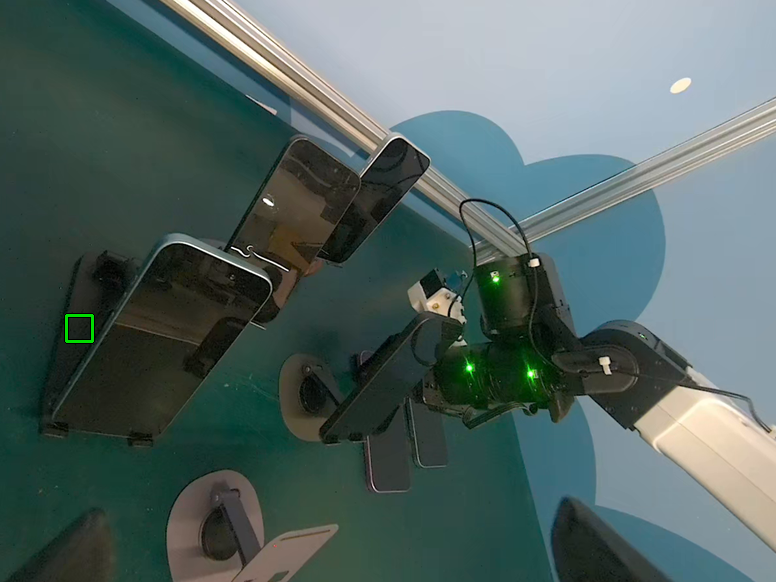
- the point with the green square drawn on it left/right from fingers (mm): 171 left
